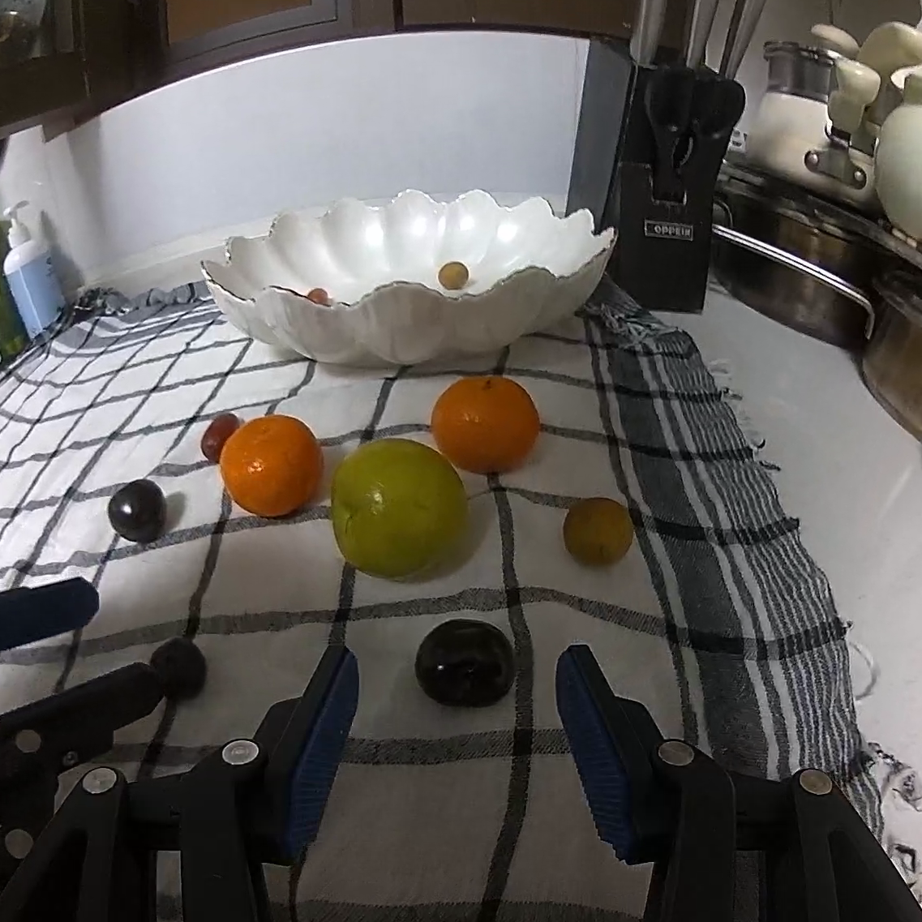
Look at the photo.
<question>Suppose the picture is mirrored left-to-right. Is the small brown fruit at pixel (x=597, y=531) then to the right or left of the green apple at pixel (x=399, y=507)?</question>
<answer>Left</answer>
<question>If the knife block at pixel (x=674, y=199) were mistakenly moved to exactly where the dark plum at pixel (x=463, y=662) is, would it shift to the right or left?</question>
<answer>Left</answer>
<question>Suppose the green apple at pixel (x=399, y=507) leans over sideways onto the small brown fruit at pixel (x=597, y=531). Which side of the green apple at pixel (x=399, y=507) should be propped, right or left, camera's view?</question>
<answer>Right</answer>
